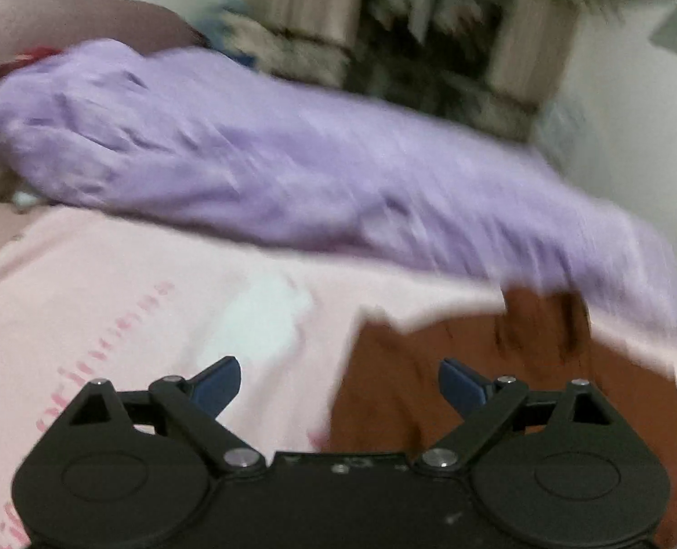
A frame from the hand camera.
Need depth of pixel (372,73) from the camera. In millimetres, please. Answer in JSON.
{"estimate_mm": 2637}
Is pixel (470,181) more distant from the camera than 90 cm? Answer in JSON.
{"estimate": false}
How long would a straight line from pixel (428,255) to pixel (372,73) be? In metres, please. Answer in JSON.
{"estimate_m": 2.855}
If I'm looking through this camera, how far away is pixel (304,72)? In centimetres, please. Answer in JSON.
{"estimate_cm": 186.3}
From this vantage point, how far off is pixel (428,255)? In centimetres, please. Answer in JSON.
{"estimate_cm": 41.8}
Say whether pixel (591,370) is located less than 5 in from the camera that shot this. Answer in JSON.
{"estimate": false}
